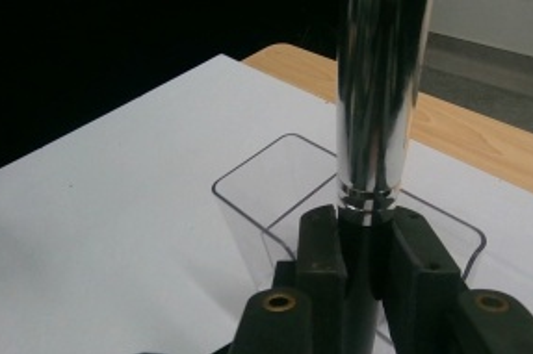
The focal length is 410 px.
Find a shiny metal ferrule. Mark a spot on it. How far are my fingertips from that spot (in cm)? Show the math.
Where the fingertips would meet: at (352, 245), depth ≈ 11.2 cm
Shiny metal ferrule: at (385, 23), depth ≈ 6.6 cm
Forward = object depth − fingertip depth = 6.6 − 11.2 = -4.6 cm
Right of the fingertips ≈ 0.2 cm
Down from the fingertips ≈ -3.9 cm
Total distance = √(forward² + right² + down²) = √((-4.6)² + 0.2² + (-3.9)²) = 6.0 cm
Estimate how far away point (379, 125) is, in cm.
7.8
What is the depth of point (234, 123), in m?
0.43
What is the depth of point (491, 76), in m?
1.64
